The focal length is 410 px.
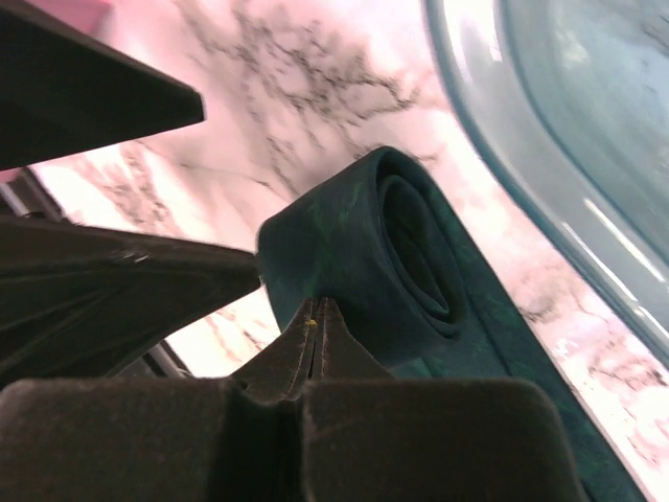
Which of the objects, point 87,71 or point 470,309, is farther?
point 470,309

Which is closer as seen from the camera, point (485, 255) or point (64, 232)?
point (64, 232)

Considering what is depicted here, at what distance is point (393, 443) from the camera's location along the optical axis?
30 millimetres

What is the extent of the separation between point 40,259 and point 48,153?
0.310 feet

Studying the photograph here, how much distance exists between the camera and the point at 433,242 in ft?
0.52

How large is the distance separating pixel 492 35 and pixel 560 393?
14.5 centimetres

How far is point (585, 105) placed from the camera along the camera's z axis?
14.1cm

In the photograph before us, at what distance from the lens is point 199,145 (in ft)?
0.72

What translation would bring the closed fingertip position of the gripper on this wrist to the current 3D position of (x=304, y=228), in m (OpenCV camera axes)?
(-0.006, -0.029, 0.001)

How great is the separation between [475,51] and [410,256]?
0.261 feet

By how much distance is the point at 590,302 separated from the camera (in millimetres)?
160

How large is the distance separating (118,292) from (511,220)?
0.14 metres

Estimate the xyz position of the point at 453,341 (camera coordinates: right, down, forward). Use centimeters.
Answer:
(4.3, 3.3, 15.2)

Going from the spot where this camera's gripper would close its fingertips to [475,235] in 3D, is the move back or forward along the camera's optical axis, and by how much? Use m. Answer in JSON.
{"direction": "forward", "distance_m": 0.022}

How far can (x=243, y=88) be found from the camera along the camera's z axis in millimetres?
197

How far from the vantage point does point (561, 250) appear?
158 millimetres

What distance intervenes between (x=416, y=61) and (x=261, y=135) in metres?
0.08

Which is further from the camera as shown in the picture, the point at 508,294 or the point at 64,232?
the point at 508,294

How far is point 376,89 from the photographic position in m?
0.17

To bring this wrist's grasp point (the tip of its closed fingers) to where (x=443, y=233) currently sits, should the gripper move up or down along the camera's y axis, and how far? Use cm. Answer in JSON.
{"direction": "up", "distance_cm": 2.8}

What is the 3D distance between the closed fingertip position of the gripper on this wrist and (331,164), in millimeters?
73

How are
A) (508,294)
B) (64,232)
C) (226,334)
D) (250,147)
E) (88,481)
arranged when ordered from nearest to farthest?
(88,481), (64,232), (508,294), (250,147), (226,334)

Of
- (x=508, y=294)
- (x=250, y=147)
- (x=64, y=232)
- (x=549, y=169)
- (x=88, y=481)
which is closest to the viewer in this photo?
(x=88, y=481)

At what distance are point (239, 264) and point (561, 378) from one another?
0.477 ft

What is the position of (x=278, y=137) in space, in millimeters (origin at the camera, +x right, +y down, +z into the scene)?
(-28, -55, 197)

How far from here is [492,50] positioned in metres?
0.15

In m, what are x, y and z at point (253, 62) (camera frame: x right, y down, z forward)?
(-0.039, -0.089, 0.191)
